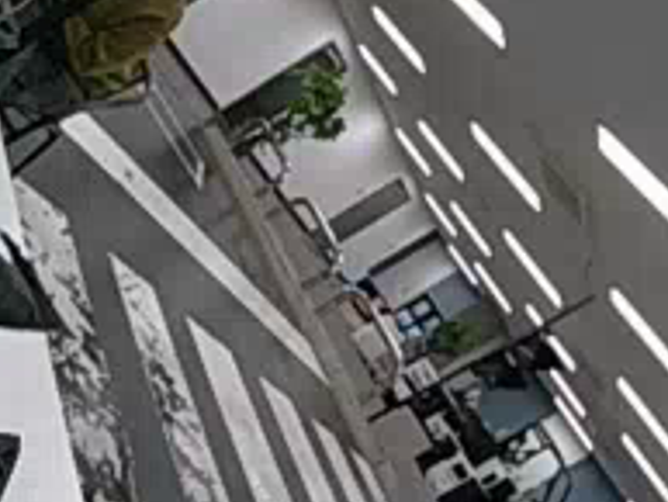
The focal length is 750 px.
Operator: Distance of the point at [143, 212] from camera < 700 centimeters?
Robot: yes
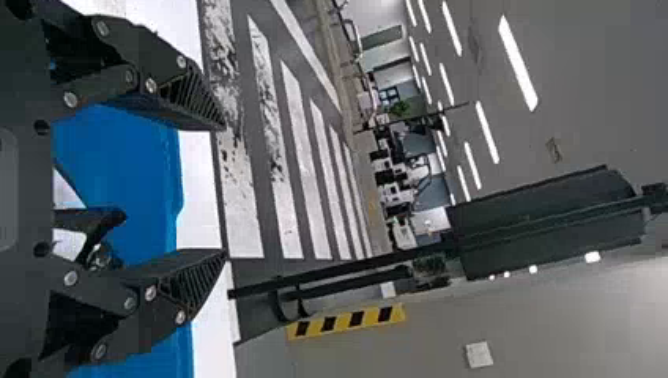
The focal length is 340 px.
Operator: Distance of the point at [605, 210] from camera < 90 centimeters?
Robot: no
